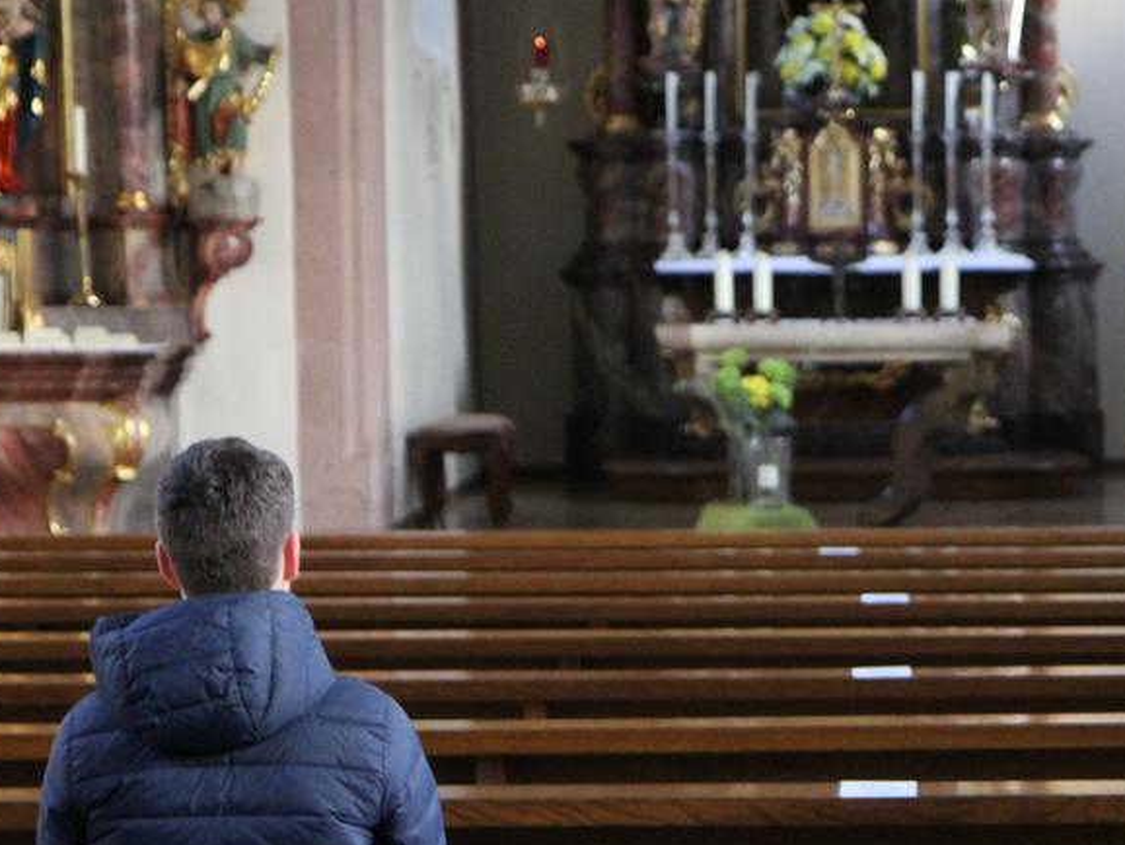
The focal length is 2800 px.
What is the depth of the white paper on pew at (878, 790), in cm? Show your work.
Edge pixels: (836, 790), (919, 790)
True span: about 9.5 cm
Span in pixels = 919 - 836 = 83 px
Distance from the camera = focal length * true span / span in pixels = 2800 * 9.5 / 83 = 320.5 cm
